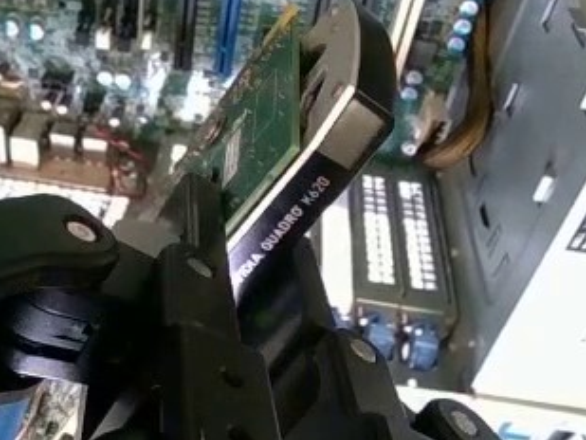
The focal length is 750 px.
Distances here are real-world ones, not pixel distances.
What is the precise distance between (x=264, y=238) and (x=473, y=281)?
21.1 centimetres

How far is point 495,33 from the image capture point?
0.357 metres

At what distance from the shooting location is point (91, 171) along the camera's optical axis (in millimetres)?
401

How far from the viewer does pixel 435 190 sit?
1.342 feet

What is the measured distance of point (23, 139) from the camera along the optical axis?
38.3 cm

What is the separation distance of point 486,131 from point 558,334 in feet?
0.312

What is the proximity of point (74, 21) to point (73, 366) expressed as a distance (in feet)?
0.980

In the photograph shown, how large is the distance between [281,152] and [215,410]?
65mm

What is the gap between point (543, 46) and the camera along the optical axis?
0.306m

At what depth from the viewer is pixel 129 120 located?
405 mm

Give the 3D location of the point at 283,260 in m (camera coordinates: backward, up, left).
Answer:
(-0.145, -0.008, 0.002)

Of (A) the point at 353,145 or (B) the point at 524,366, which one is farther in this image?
(B) the point at 524,366

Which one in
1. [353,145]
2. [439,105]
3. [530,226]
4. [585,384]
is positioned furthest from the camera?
[439,105]

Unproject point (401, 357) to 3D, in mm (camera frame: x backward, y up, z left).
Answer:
(-337, -61, -47)

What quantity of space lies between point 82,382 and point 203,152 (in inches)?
3.01

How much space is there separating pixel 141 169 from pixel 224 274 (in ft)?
0.956

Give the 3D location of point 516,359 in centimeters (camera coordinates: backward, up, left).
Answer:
(-30.3, -5.5, -8.7)

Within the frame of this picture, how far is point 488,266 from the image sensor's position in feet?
1.054

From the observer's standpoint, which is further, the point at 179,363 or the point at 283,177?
the point at 283,177

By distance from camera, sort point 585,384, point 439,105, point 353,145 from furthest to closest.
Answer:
1. point 439,105
2. point 585,384
3. point 353,145

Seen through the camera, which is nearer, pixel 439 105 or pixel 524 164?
pixel 524 164

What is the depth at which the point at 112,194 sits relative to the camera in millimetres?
391

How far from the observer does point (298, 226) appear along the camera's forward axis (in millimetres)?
142
